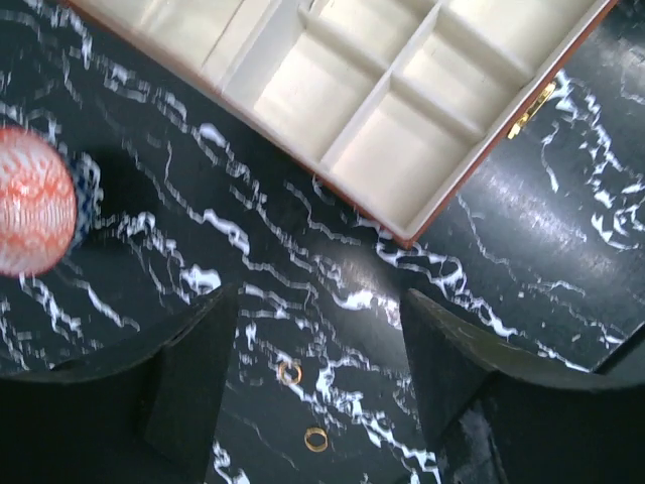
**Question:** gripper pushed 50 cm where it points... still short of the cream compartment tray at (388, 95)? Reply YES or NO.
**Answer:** NO

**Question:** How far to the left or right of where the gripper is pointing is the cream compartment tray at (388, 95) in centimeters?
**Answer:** right by 5.0

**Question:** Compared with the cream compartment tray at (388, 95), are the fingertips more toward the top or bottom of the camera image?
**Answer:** bottom

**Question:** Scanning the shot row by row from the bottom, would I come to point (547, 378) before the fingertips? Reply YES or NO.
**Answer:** YES

